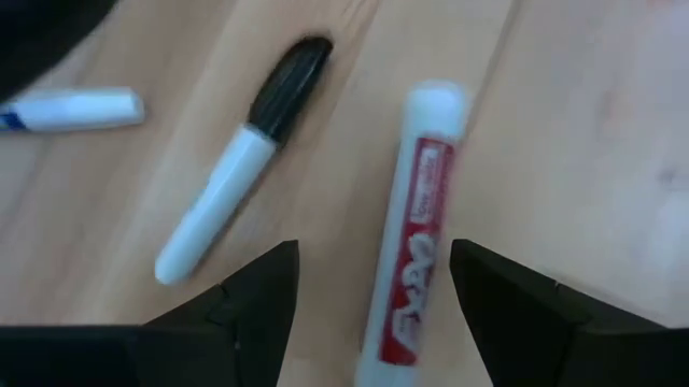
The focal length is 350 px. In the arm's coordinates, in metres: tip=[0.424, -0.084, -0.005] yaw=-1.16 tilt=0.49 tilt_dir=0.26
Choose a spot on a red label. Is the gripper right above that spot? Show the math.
Red label: pixel (415, 225)
Spot straight below the gripper: (379, 257)
Offset right in the picture ≈ 0.007 m
Offset up in the picture ≈ 0.009 m
Picture right, in the arm's axes = (cos(yaw), sin(yaw)) = (cos(-1.16), sin(-1.16)) = (0.399, -0.917)
Picture up, in the arm's axes = (-sin(yaw), cos(yaw)) = (0.917, 0.399)
Move = offset right · picture right + offset up · picture up = 0.007 · (0.399, -0.917) + 0.009 · (0.917, 0.399) = (0.011, -0.003) m
Goal = tip + move = (0.424, -0.084) + (0.011, -0.003) = (0.435, -0.087) m
Length of the move = √(0.011² + (-0.003)²) = 0.011 m
Lined up (within 0.02 m)? 0.011 < 0.02, so yes
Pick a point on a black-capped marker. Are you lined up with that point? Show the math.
Black-capped marker: pixel (242, 176)
Spot straight below the gripper: (379, 257)
Offset right in the picture ≈ -0.041 m
Offset up in the picture ≈ 0.023 m
Picture right, in the arm's axes = (cos(yaw), sin(yaw)) = (cos(-1.16), sin(-1.16)) = (0.399, -0.917)
Picture up, in the arm's axes = (-sin(yaw), cos(yaw)) = (0.917, 0.399)
Move = offset right · picture right + offset up · picture up = -0.041 · (0.399, -0.917) + 0.023 · (0.917, 0.399) = (0.005, 0.047) m
Goal = tip + move = (0.424, -0.084) + (0.005, 0.047) = (0.429, -0.037) m
Length of the move = √(0.005² + 0.047²) = 0.047 m
Lined up (within 0.02 m)? 0.047 ≥ 0.02, so no
